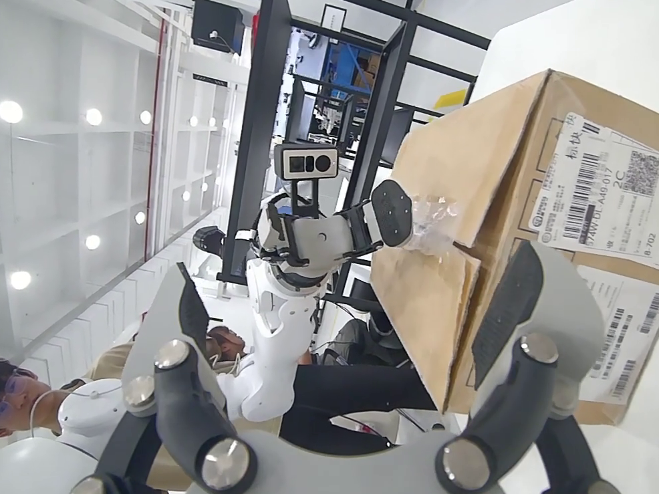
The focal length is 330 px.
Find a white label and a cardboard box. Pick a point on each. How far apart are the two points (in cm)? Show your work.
White label: pixel (613, 196), depth ≈ 22.1 cm
Cardboard box: pixel (554, 160), depth ≈ 21.1 cm
Offset in the image plane ≈ 5.5 cm
Depth offset = 22.1 - 21.1 = 1.0 cm
Total distance = sqrt(offset in the image plane^2 + depth offset^2) = sqrt(5.5^2 + 1.0^2) = 5.6 cm
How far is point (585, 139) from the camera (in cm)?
21.0
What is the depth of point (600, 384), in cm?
24.9
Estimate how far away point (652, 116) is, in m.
0.212
